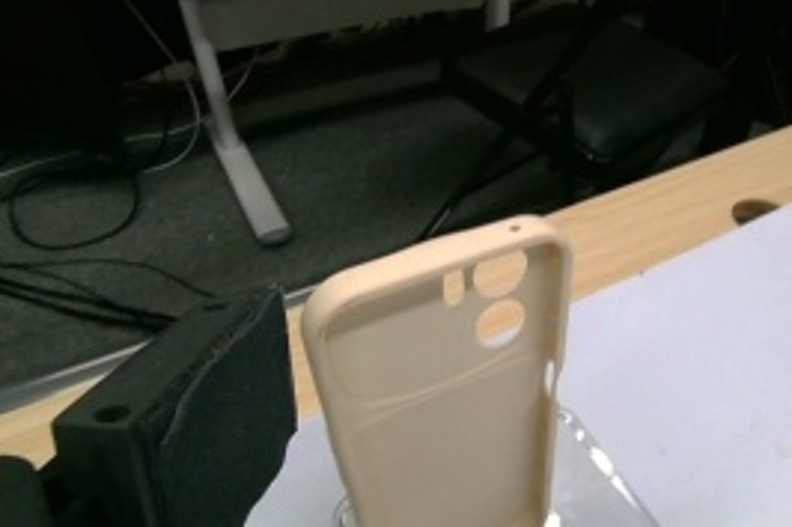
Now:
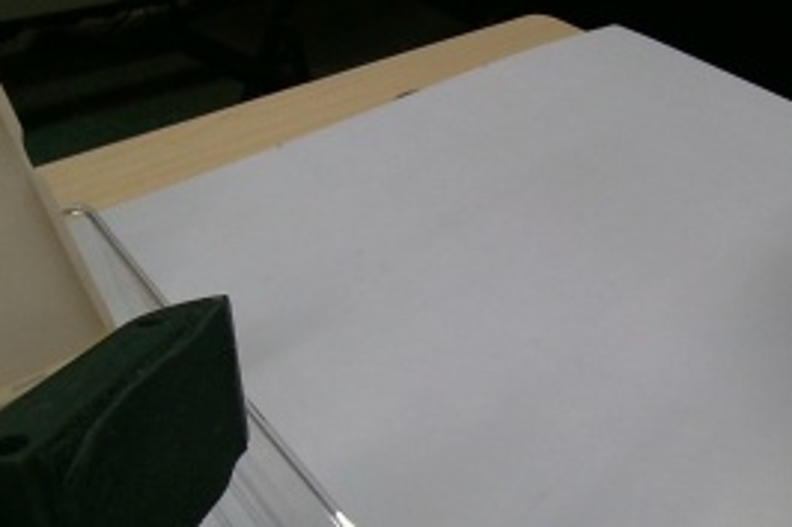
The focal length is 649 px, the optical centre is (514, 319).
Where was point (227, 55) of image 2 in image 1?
[492, 97]
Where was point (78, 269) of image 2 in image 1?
[545, 466]
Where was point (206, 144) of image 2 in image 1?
hidden
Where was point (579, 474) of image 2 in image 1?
out of view
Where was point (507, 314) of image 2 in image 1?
out of view
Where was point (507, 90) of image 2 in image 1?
out of view
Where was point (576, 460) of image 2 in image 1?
out of view
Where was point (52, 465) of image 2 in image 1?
on the gripper
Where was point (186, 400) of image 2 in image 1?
on the gripper
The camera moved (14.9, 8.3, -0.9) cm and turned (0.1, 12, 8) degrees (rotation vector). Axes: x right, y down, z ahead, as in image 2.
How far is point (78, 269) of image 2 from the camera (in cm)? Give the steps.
Same point in image 1: (545, 466)
Lens distortion: small
Corrected for the turn = (545, 466) rotated by (-0.1, -12, -8) degrees = (429, 472)
Parallax in x = 429 − 78 = 351 px
Pixels from centre = 429 − 514 = -85 px
Depth = (focal length × move right − pixels from centre × move ahead) / parallax = (649 × 14.9 − (-85) × (-0.9)) / 351 = (9670.1 − 76.5) / 351 = 9593.6 / 351 = 27.3 cm
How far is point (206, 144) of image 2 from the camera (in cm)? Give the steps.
Same point in image 1: hidden, so can't triangulate
Depth ≈ 46.5 cm
